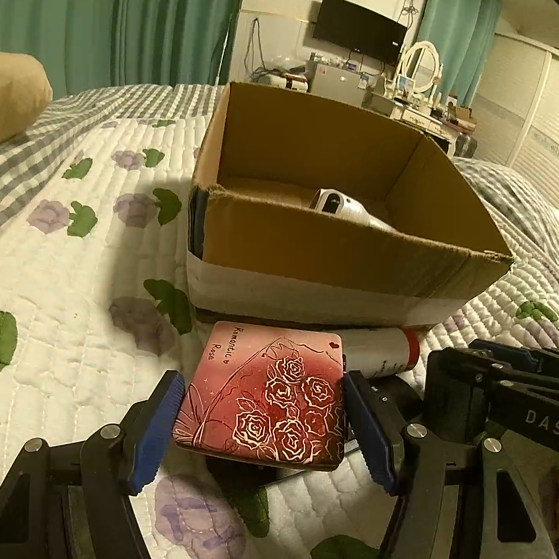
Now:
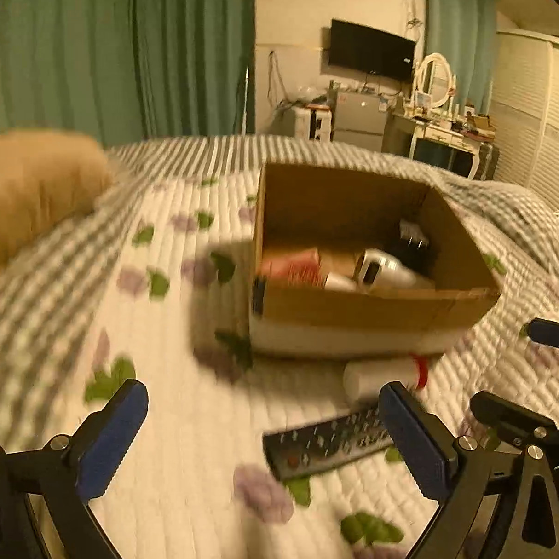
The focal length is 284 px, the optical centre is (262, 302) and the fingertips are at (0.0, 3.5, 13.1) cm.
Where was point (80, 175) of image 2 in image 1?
[11, 90]
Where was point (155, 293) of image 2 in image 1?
[76, 229]
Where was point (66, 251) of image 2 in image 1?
out of view
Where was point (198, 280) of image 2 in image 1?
[133, 218]
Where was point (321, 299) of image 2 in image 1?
[282, 229]
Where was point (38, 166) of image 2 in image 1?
out of view
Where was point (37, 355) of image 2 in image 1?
out of view
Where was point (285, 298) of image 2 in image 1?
[234, 219]
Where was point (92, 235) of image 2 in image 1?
[15, 162]
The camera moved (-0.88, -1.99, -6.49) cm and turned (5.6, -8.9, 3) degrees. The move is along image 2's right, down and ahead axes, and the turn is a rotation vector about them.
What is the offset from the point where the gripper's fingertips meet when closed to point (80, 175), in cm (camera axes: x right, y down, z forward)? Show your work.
Match in image 1: (11, 90)
Lens distortion: too large to triangulate
Depth ~ 21.6 cm
Right of the camera ~ -17.8 cm
Down from the camera ~ -12.5 cm
From the fingertips = (right, down, depth) - fingertips = (-17.8, -12.5, 21.6) - (0.0, 3.5, 13.1) = (-17.8, -16.0, 8.5) cm
Would the fingertips close on that exact spot? no
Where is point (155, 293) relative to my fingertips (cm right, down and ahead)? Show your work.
Match in image 1: (76, 229)
Lens distortion: too large to triangulate
Depth ~ 26.1 cm
Right of the camera ~ -10.3 cm
Down from the camera ~ -0.9 cm
From the fingertips = (right, down, depth) - fingertips = (-10.3, -0.9, 26.1) - (0.0, 3.5, 13.1) = (-10.3, -4.4, 13.0) cm
Would the fingertips close on that exact spot? no
